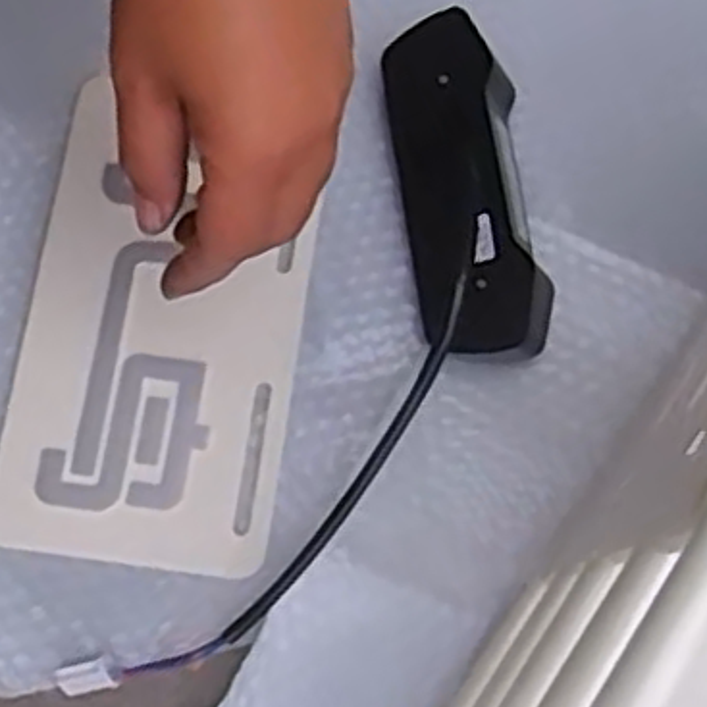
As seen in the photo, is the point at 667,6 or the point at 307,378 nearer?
the point at 307,378

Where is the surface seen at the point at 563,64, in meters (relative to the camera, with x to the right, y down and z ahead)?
(0.100, -0.137, 0.552)

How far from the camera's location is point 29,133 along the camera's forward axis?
53.1cm

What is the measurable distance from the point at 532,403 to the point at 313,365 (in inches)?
3.82

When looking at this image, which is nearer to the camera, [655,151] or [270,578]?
[270,578]

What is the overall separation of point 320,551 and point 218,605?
50 millimetres

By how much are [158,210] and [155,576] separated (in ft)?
0.55

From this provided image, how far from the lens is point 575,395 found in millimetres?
507

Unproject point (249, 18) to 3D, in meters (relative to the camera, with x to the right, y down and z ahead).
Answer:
(-0.031, -0.099, 0.344)

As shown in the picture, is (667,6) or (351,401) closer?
(351,401)

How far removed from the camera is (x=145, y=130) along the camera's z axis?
0.37m

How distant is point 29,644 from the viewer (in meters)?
0.48

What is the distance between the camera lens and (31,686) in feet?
1.57

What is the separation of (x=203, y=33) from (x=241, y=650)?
246mm

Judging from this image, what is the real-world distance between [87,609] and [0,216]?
0.583 ft

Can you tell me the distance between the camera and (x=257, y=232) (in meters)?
0.39

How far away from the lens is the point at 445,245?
18.99 inches

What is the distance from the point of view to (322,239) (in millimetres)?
522

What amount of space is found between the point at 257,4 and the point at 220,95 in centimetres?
2.9

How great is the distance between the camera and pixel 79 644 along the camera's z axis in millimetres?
476

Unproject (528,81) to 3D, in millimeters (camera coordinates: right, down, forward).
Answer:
(83, -128, 548)
